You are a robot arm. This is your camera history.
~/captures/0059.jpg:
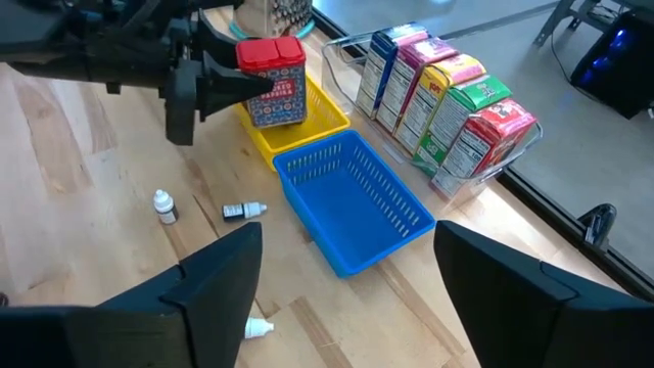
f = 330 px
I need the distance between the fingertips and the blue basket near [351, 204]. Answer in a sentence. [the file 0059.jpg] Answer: The gap is 29.5 cm.
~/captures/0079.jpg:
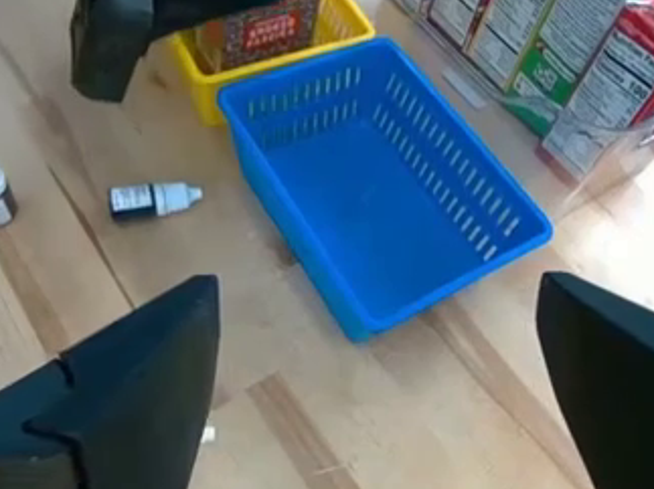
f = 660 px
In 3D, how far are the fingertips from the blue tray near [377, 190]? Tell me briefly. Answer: Approximately 28.0 cm.
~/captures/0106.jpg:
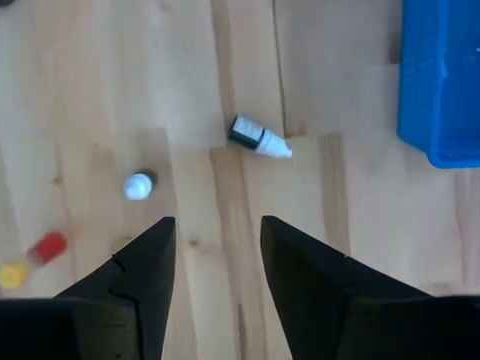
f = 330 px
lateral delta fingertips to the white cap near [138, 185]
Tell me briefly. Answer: Estimate: 4.8 cm left.
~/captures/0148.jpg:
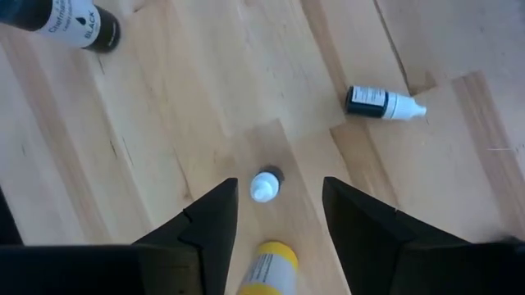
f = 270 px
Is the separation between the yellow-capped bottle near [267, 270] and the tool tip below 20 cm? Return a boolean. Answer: true
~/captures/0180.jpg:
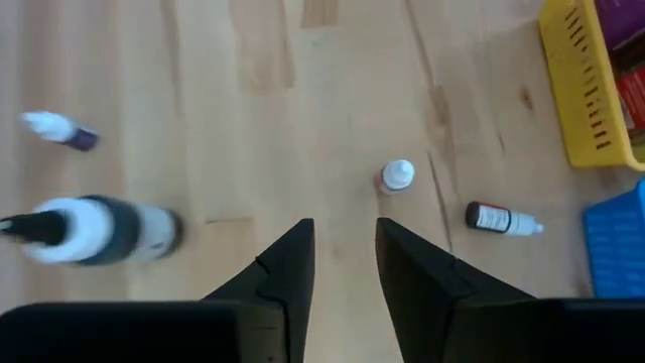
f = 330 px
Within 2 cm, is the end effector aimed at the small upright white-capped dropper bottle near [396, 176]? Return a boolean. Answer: false
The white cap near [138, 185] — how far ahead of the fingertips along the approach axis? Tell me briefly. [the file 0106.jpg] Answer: Approx. 10.5 cm.
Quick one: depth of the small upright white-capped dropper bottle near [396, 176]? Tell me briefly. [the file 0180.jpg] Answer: Around 19.9 cm.
